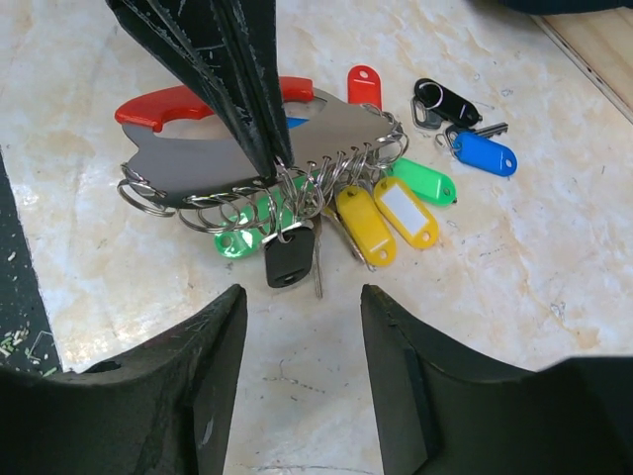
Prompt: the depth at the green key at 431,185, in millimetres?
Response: ~236 mm

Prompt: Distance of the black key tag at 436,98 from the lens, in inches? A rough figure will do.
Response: ~10 in

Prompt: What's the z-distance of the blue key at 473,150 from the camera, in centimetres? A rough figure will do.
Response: ~25 cm

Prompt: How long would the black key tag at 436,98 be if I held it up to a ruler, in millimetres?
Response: ~48 mm

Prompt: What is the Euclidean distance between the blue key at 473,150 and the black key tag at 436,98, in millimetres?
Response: ~42 mm

